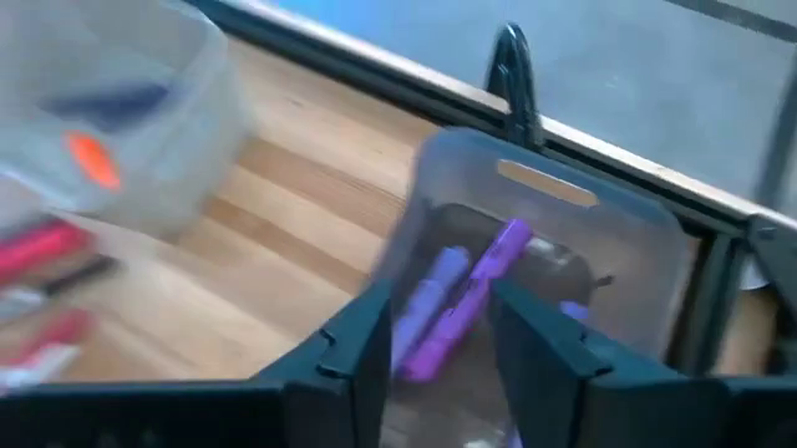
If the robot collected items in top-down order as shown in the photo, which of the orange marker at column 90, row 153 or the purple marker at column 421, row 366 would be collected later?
the purple marker
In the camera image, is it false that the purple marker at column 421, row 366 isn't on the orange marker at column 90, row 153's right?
yes
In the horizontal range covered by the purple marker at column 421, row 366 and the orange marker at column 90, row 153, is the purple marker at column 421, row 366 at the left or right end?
right
